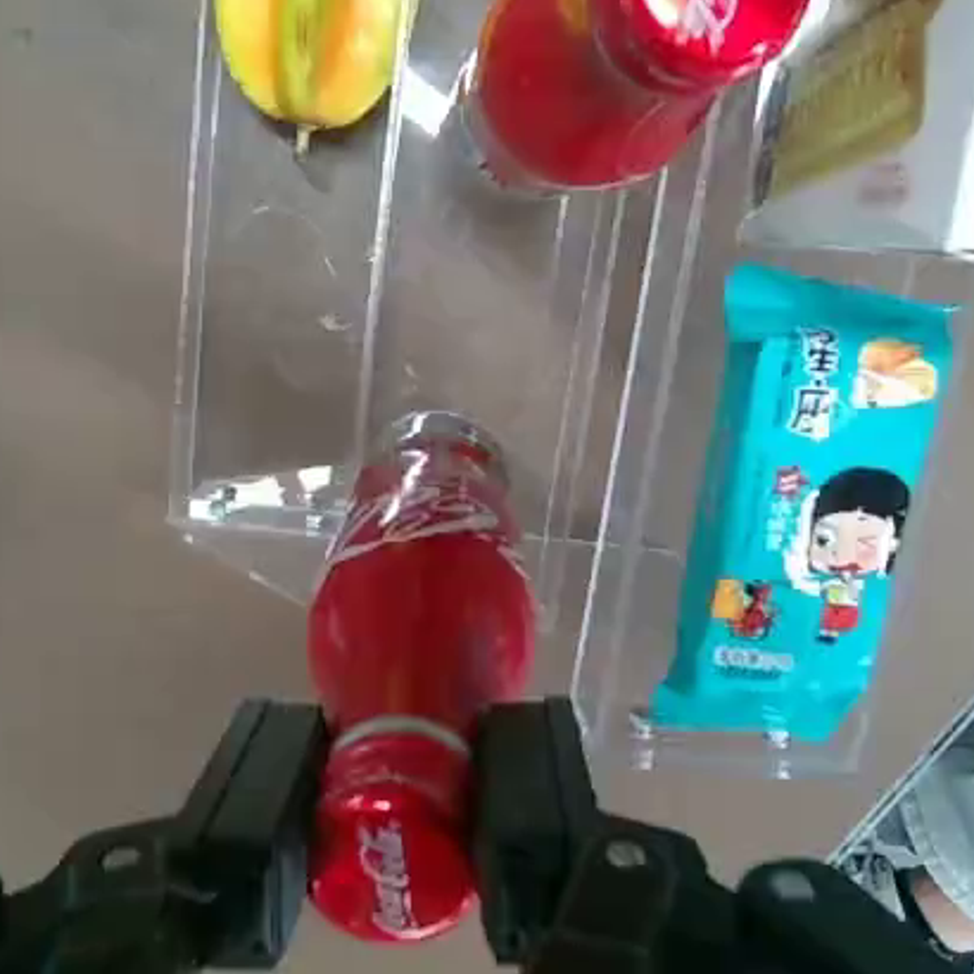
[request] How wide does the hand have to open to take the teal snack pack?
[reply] Side to side, the width of the teal snack pack is about 5.0 centimetres.
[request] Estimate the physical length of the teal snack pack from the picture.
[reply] The longest visible dimension of the teal snack pack is 11.8 centimetres.
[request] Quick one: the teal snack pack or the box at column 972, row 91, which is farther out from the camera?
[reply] Of the box at column 972, row 91 and the teal snack pack, the more remote from the camera is the teal snack pack.
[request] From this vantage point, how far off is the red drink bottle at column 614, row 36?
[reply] Relative to the camera, the red drink bottle at column 614, row 36 sits at a depth of 13.1 centimetres.
